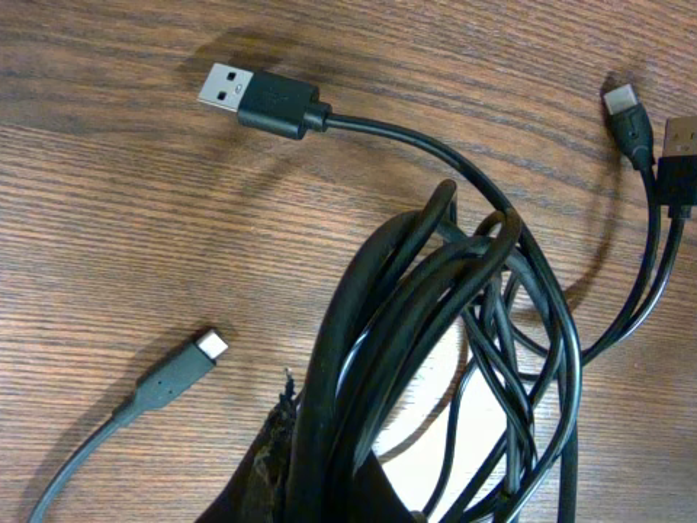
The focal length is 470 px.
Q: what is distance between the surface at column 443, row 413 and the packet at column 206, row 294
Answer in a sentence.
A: The camera can't see the packet from here.
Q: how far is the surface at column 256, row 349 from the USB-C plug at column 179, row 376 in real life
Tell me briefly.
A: ~26 mm
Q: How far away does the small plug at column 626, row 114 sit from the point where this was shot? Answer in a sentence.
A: The small plug at column 626, row 114 sits about 163 mm away.
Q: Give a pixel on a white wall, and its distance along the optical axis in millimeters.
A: I don't see a white wall.
